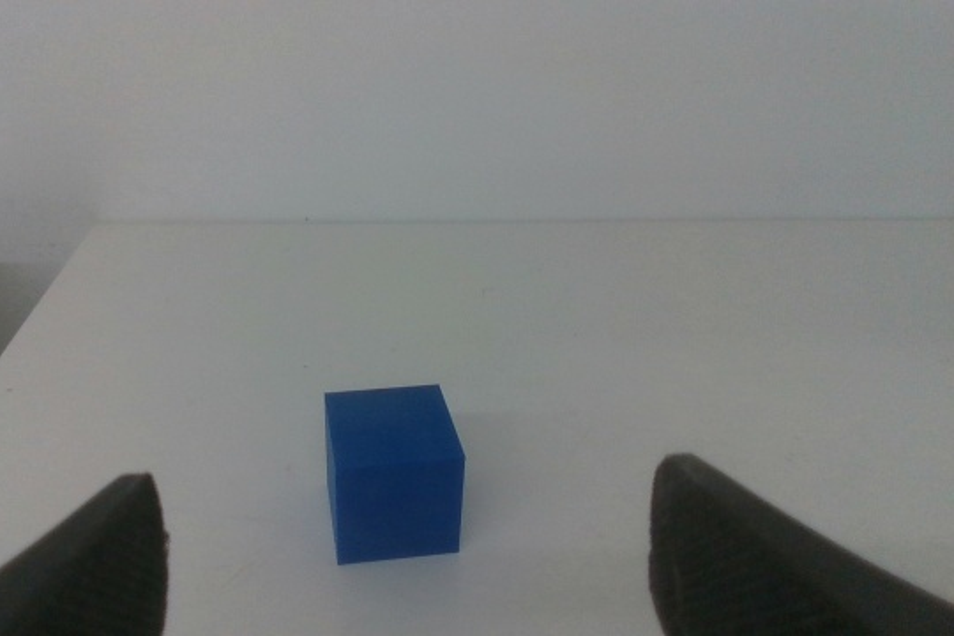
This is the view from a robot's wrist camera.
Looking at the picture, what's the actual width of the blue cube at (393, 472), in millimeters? Around 53 mm, I'd say.
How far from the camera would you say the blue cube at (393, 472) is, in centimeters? Estimated at 30.7 cm.
